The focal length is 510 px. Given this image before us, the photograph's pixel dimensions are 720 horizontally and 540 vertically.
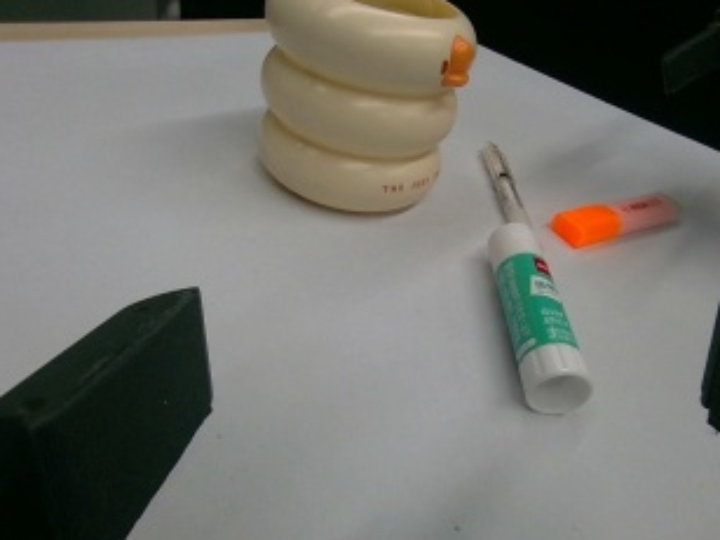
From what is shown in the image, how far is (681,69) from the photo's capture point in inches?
11.98

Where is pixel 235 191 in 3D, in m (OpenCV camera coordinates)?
(-0.063, -0.041, 0.270)

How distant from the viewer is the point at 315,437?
170 mm

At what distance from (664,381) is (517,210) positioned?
0.12 metres

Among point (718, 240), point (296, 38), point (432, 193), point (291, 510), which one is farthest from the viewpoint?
point (718, 240)

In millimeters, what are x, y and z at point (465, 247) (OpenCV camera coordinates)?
(58, -12, 271)

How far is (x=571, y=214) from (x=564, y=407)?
14.8 cm

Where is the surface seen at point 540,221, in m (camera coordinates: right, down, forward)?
(0.113, -0.030, 0.308)

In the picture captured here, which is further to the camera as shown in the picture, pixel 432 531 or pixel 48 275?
pixel 48 275

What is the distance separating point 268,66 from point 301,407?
16.3 cm

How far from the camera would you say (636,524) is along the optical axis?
164 mm

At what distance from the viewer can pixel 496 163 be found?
1.117ft

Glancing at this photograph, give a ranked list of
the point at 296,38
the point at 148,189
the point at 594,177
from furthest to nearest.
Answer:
the point at 594,177
the point at 148,189
the point at 296,38

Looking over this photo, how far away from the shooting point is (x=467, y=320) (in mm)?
227

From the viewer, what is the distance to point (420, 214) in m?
0.29

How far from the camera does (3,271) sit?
0.664 ft

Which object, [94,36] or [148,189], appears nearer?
[148,189]

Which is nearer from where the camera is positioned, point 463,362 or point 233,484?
point 233,484

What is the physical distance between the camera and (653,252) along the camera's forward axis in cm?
30.7

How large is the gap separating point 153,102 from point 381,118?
17.1cm

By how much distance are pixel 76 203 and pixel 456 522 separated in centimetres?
20.9

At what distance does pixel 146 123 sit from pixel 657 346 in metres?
0.30

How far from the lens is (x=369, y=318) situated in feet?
0.71
